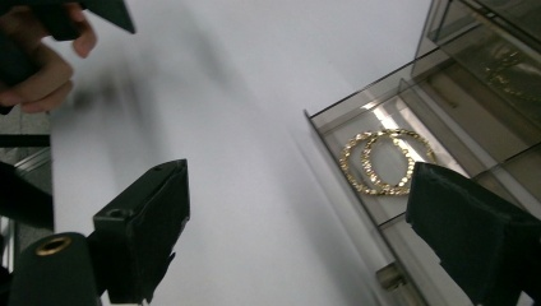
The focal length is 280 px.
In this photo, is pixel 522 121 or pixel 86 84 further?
pixel 86 84

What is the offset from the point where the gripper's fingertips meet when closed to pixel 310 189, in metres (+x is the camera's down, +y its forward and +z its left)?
(0.017, 0.070, -0.018)

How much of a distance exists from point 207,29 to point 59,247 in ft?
0.872

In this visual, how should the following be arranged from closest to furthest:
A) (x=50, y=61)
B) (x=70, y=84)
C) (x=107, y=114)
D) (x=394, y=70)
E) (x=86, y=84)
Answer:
1. (x=394, y=70)
2. (x=50, y=61)
3. (x=70, y=84)
4. (x=107, y=114)
5. (x=86, y=84)

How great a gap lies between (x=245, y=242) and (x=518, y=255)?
0.142 m

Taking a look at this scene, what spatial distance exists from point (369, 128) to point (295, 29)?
4.68 inches

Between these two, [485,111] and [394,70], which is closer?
[485,111]

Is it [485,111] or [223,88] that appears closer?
[485,111]

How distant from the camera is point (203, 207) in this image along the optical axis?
197 millimetres

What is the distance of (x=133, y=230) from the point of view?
60 mm

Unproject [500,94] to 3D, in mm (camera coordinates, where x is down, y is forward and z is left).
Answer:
(-29, 137, -115)

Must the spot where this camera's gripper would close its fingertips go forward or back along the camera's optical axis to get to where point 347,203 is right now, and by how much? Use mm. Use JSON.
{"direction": "forward", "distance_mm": 60}

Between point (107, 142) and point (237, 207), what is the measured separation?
0.475 feet

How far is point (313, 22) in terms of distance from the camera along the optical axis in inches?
9.71

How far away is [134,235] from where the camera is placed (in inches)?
2.39

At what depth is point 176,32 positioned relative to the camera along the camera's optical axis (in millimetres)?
290

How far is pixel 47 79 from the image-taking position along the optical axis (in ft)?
0.722

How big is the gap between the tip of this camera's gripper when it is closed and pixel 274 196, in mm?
78

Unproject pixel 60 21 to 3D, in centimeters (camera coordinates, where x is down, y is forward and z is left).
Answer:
(-9.3, 19.3, 14.7)

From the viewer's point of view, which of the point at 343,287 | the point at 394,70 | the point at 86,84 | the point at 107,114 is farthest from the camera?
the point at 86,84

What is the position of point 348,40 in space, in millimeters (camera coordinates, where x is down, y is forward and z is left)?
(-93, 227, -65)

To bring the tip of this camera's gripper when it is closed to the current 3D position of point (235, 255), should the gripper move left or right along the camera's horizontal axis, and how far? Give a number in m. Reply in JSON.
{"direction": "left", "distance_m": 0.031}

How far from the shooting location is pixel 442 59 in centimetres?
16.7

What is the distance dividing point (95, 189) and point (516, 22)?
0.939ft

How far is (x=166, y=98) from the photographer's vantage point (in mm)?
253

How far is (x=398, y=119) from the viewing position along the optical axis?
18.7cm

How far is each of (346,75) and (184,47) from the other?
164 millimetres
